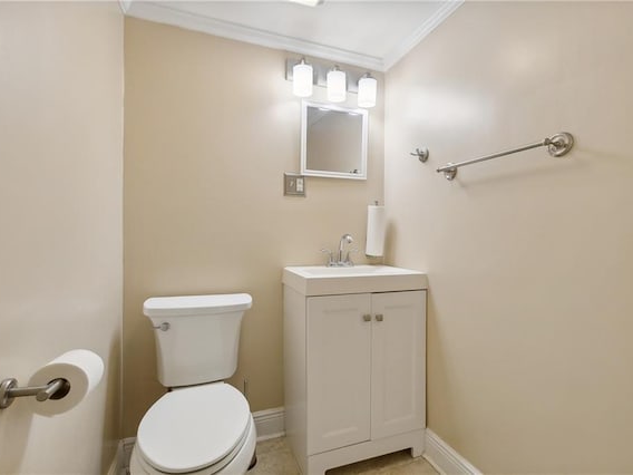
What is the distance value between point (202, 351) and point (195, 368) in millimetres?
79

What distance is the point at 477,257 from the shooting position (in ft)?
4.33

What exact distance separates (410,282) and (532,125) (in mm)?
831

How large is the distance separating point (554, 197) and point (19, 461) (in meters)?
1.56

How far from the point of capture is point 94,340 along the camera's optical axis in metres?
1.13

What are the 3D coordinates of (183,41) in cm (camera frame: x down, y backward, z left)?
(-99, -162, 67)

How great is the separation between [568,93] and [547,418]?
107cm

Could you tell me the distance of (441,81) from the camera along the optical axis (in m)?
1.53

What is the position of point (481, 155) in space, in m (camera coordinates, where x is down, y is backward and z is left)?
(-0.34, -1.31, -0.69)

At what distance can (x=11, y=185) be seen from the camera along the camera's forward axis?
0.65 metres

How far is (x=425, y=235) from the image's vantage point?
1.65m

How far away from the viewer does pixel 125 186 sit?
5.02 feet

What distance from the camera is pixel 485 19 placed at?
1.30 m

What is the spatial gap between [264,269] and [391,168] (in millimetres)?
977

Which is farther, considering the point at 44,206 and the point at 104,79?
the point at 104,79

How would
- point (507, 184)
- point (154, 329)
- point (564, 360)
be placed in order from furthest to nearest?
point (154, 329) → point (507, 184) → point (564, 360)

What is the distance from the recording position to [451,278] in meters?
1.45

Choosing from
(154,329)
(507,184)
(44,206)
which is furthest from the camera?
(154,329)

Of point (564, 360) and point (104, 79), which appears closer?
point (564, 360)

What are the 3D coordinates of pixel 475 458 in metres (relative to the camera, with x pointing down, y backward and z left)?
(0.93, -1.32, -0.67)

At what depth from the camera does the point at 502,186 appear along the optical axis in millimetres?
1210

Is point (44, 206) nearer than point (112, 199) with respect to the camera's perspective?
Yes

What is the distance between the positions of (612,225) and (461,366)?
2.67 ft
